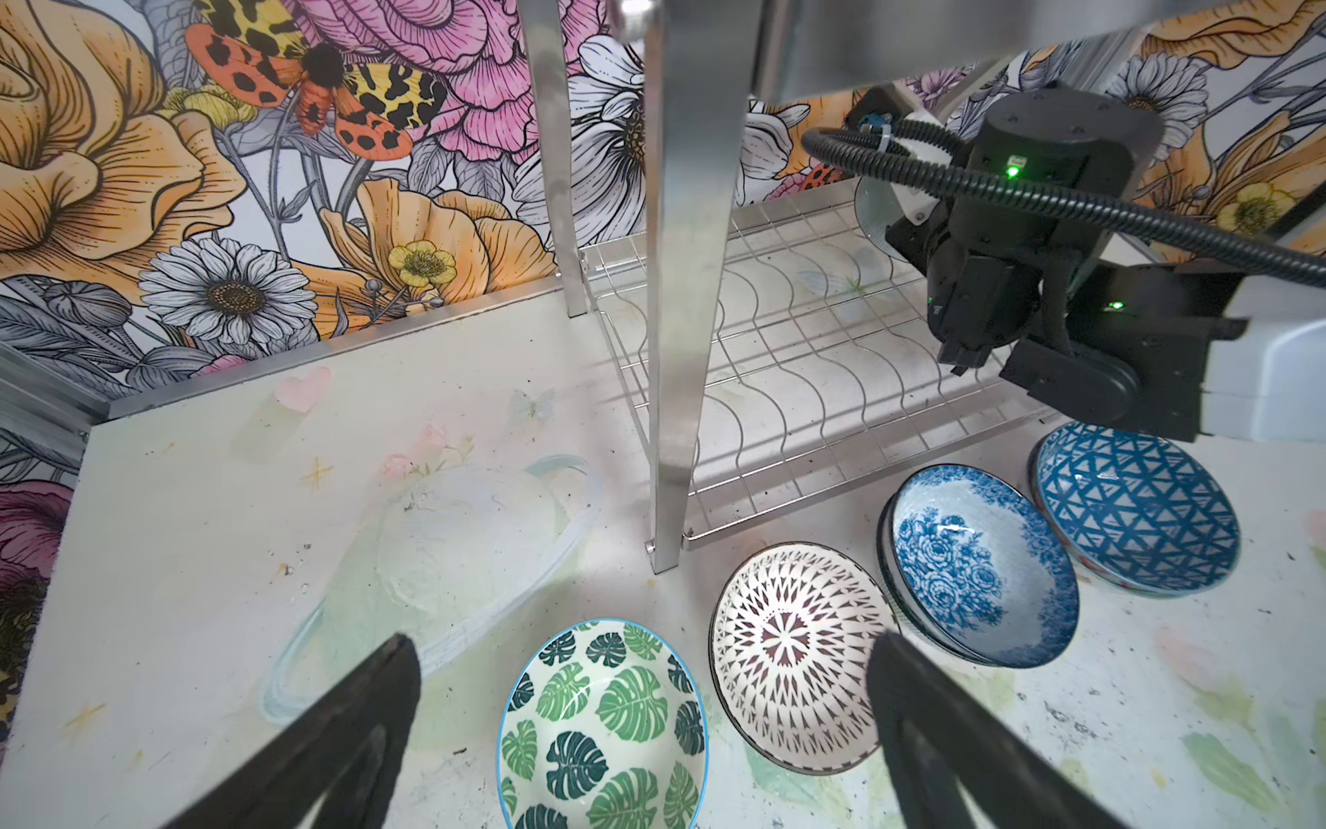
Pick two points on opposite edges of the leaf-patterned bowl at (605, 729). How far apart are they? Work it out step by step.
Actual size ≈ 12.3 cm
Edges: (501, 723), (706, 723)
Apparent size = 706 − 501 = 205 px
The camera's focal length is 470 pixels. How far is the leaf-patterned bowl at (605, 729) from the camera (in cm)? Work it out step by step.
Depth = focal length × actual size / apparent size = 470 × 12.3 / 205 = 28.2 cm
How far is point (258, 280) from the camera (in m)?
0.439
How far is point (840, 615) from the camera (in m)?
0.314
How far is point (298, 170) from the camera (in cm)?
38.0
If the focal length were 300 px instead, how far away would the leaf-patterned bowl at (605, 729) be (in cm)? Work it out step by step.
Depth = focal length × actual size / apparent size = 300 × 12.3 / 205 = 18.0 cm
